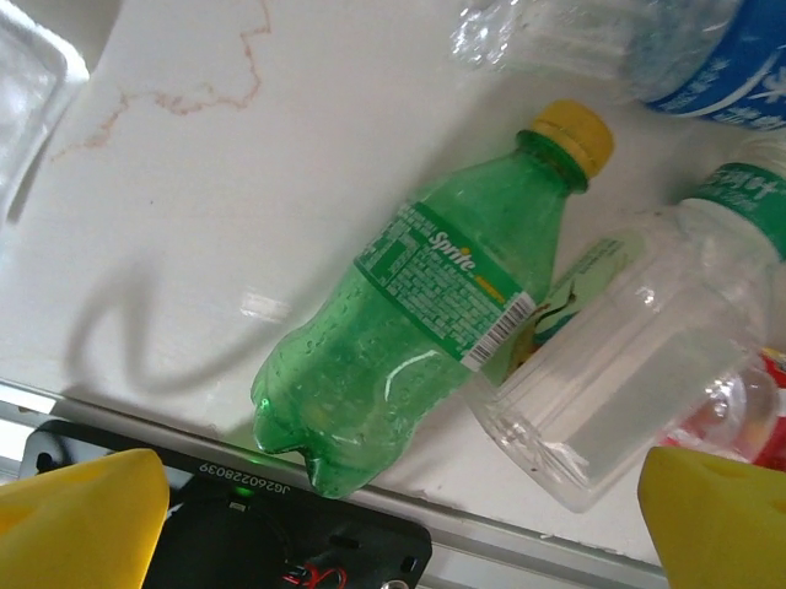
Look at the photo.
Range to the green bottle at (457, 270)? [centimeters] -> 15.0 cm
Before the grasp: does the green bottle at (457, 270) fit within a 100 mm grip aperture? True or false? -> true
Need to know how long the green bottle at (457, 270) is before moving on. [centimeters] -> 15.2 cm
